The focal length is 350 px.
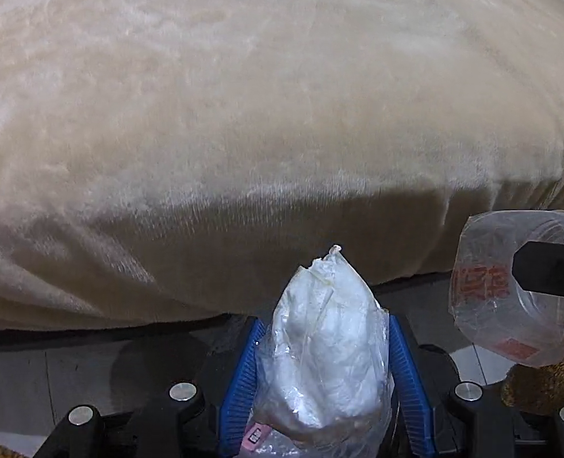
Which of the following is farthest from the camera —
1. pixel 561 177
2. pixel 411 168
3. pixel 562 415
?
pixel 561 177

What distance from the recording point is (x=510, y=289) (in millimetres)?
127

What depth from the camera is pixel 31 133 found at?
0.445ft

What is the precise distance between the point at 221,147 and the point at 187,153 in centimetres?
1.6

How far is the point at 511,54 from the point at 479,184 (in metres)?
0.160

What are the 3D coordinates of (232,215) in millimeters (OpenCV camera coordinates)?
(-23, -6, 164)

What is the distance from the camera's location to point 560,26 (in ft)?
1.219

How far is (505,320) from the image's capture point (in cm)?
12.8

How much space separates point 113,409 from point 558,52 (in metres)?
0.813

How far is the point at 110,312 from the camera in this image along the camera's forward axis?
20.4 centimetres

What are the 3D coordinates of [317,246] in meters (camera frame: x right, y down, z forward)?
(0.020, 0.010, 0.202)

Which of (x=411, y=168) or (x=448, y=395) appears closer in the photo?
(x=448, y=395)

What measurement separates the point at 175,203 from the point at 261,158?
0.144 ft

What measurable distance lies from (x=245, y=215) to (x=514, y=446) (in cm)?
14.2

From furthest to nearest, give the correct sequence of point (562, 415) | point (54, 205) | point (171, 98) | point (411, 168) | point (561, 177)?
point (561, 177), point (411, 168), point (171, 98), point (54, 205), point (562, 415)

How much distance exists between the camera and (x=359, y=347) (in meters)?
0.090

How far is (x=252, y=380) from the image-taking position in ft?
0.315

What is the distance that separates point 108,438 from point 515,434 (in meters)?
0.094

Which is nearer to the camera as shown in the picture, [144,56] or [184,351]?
[144,56]

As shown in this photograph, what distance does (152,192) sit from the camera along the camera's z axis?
0.486ft

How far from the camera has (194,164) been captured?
0.499 ft

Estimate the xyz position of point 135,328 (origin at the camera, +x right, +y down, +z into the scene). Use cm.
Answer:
(-24.9, 16.3, 54.4)

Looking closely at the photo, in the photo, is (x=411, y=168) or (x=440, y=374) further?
(x=411, y=168)
